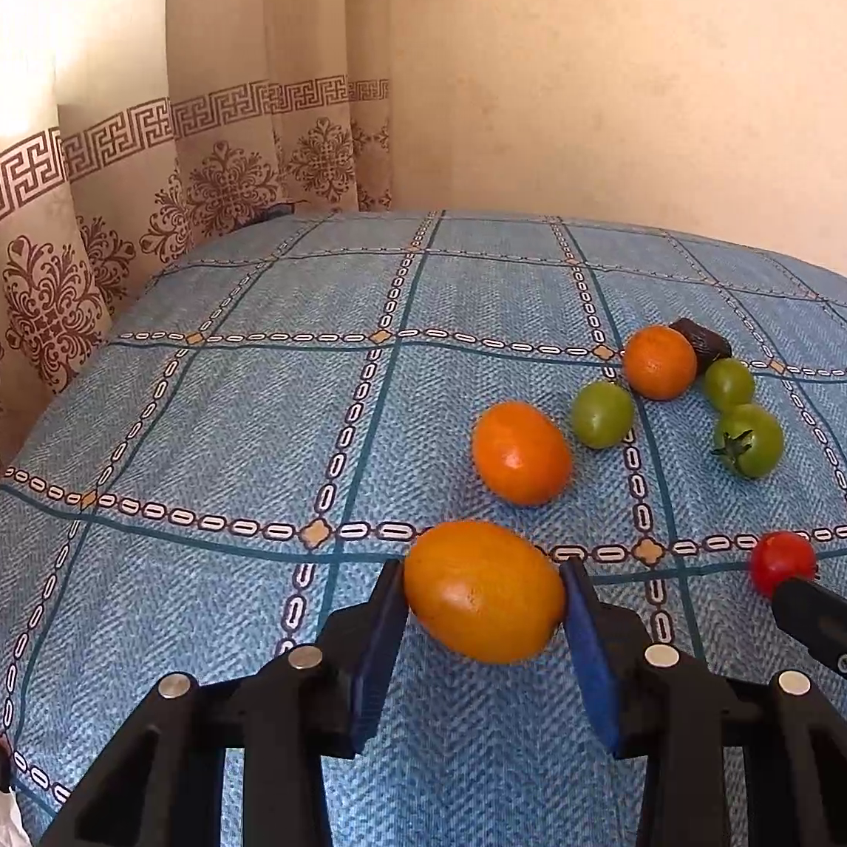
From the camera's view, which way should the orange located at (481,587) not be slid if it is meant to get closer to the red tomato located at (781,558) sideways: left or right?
left
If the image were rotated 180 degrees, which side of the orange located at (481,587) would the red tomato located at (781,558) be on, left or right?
left
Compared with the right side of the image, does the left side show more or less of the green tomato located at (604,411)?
less
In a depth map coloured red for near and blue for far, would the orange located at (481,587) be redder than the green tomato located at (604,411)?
yes
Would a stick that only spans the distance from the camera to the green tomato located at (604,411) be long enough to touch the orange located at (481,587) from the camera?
yes
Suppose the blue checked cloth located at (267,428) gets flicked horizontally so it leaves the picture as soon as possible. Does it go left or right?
left
